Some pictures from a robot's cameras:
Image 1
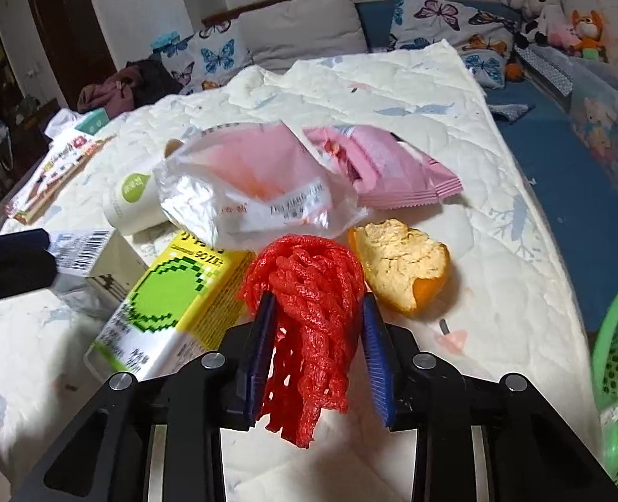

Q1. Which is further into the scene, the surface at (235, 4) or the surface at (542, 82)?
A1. surface at (235, 4)

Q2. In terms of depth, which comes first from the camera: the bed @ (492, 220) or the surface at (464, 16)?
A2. bed @ (492, 220)

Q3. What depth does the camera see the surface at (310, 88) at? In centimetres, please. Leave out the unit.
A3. 40.9

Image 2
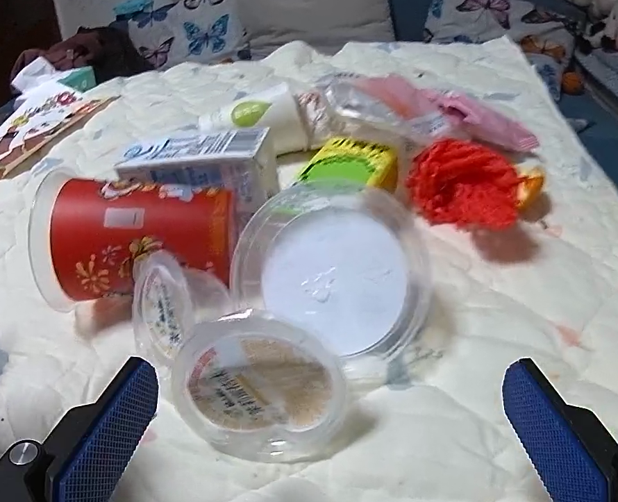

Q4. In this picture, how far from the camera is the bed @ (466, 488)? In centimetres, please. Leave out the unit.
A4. 14.4

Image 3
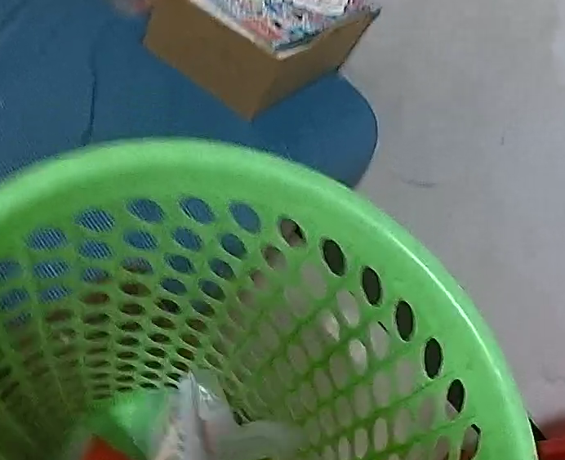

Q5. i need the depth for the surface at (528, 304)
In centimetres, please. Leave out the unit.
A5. 74.8

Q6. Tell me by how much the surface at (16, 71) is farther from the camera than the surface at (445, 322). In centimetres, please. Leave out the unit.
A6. 34.2

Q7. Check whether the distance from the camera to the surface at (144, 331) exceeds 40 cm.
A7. no

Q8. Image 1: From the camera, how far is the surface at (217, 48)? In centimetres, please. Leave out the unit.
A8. 133.7

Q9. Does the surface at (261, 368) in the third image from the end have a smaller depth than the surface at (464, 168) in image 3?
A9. yes

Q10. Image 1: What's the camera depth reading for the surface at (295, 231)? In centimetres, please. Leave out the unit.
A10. 16.9

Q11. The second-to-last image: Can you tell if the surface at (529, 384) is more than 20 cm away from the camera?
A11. no

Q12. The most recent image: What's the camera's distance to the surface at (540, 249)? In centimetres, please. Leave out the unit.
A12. 70.3

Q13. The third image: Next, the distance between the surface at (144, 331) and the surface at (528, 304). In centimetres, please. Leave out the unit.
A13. 66.6

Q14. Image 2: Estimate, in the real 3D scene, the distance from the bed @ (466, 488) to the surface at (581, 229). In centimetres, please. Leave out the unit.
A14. 20.2

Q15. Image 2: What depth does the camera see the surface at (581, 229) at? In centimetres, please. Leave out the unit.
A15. 25.6

